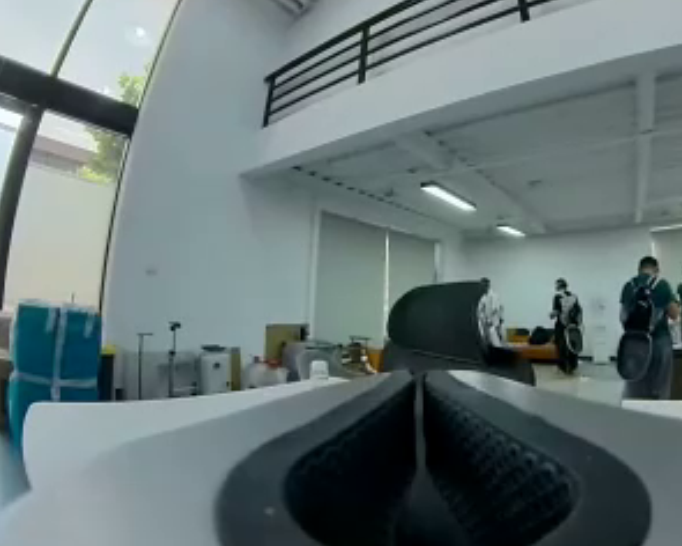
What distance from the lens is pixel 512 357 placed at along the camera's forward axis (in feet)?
1.949

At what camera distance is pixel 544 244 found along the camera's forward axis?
200.39 inches

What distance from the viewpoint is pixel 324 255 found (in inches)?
180.67

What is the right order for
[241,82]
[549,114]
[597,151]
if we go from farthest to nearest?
[241,82], [597,151], [549,114]

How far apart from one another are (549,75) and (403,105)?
1000 millimetres

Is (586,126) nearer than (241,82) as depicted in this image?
Yes

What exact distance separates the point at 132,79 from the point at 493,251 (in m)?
5.657

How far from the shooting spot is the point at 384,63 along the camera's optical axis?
8.438 ft

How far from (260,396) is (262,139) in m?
2.840

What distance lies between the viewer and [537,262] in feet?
16.937

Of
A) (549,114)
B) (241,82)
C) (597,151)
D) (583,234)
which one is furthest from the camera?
(583,234)

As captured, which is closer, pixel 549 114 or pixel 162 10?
pixel 549 114

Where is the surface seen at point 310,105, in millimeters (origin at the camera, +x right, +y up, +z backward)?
(-336, 1609, -3167)

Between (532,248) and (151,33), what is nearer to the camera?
(151,33)

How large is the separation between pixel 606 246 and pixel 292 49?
17.694 ft

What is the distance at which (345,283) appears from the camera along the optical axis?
4877 mm

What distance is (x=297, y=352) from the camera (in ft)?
12.783

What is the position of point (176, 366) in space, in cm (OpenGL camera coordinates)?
(-142.0, -82.9, -302.0)

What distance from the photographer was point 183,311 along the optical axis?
3333 millimetres

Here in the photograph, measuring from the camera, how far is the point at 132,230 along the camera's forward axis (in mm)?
3004

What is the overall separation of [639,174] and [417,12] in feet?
9.567

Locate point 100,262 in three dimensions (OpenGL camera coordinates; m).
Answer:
(-2.158, 0.024, -2.964)

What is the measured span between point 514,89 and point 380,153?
187.0 centimetres
